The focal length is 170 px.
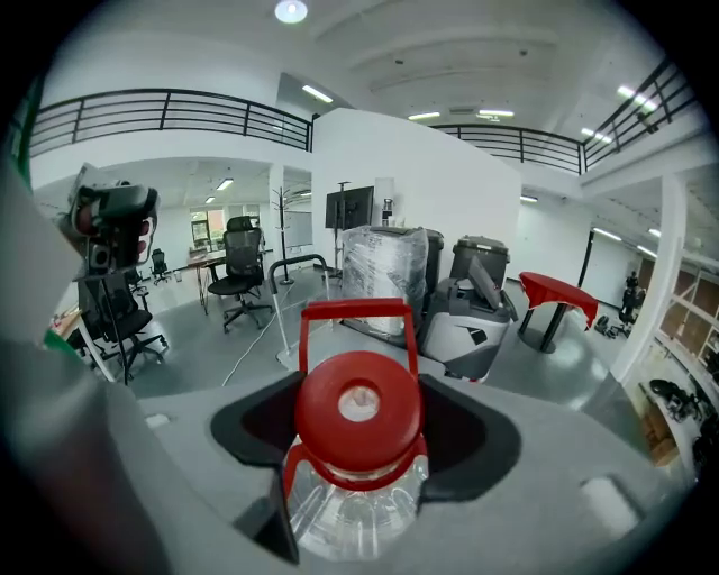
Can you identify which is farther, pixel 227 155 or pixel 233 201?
pixel 233 201

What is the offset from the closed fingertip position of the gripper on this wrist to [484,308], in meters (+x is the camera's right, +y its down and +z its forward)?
(0.766, 0.064, 0.795)

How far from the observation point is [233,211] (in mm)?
6100

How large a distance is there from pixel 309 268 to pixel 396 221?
124.48 inches

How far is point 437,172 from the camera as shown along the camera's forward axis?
2.080 m

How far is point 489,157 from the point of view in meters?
1.612

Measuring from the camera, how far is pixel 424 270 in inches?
53.41

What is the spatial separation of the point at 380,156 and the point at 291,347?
3.109 meters

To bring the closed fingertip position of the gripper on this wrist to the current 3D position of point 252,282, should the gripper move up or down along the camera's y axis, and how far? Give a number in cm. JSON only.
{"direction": "up", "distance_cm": 12.5}

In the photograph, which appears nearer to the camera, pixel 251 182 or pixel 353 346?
pixel 353 346

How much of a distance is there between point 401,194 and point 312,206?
2196 millimetres

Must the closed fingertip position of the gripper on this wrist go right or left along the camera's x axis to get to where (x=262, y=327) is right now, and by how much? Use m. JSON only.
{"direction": "left", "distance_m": 1.092}

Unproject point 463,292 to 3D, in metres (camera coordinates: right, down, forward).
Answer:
(0.757, 0.025, 1.140)

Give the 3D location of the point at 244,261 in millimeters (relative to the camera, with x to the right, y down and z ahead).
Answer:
(-1392, -338, 1809)

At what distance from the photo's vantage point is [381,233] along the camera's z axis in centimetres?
120.7

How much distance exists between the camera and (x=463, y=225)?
213.0cm

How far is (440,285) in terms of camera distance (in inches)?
47.17

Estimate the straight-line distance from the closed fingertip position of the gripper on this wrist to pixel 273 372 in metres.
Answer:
1.418

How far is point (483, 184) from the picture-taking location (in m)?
1.792

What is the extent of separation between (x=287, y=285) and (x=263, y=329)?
4.554 ft

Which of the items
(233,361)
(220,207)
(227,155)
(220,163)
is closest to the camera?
(233,361)

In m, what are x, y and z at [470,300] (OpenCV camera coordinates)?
(0.710, 0.073, 0.989)

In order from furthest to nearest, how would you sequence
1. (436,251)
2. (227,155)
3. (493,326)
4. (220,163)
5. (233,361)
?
(220,163)
(227,155)
(436,251)
(233,361)
(493,326)

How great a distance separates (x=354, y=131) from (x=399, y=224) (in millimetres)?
2766

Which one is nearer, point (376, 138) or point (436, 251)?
point (436, 251)

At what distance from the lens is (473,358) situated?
976mm

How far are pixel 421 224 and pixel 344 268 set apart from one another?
5.575 ft
